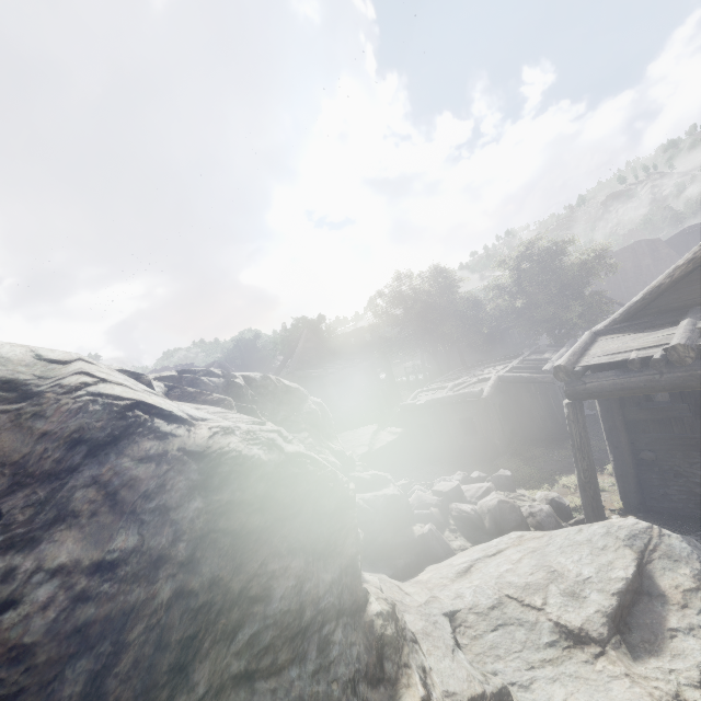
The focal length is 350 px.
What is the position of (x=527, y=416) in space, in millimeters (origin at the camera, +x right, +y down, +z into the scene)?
(8359, 3131, 16562)

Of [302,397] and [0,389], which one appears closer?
[0,389]

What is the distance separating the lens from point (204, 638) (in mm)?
1019

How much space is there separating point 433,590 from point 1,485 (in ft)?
22.2

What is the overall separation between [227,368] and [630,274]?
64.2 metres

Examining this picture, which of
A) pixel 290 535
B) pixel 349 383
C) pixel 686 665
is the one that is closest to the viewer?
pixel 290 535

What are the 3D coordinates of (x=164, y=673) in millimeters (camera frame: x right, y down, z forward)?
(-477, 829, 901)

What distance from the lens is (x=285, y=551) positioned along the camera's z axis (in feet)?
4.39

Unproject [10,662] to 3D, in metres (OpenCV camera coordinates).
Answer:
(-0.64, 0.59, 0.66)

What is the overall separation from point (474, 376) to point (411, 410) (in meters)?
4.49

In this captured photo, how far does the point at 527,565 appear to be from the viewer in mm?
6055

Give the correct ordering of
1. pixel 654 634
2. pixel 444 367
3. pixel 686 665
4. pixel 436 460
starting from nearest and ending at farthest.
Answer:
pixel 686 665, pixel 654 634, pixel 436 460, pixel 444 367

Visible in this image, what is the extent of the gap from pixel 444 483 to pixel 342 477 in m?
10.5

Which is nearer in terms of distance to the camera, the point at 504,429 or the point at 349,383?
the point at 504,429

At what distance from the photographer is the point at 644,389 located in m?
7.20

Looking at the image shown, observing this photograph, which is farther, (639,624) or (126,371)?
(639,624)

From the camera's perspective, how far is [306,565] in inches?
54.8

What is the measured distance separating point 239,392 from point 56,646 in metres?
6.23

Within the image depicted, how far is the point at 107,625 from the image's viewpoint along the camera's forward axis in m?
0.81

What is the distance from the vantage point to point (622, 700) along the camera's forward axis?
3.91 metres

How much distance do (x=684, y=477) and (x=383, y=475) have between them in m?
7.37

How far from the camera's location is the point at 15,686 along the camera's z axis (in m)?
0.67

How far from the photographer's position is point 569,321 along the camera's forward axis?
24562 millimetres
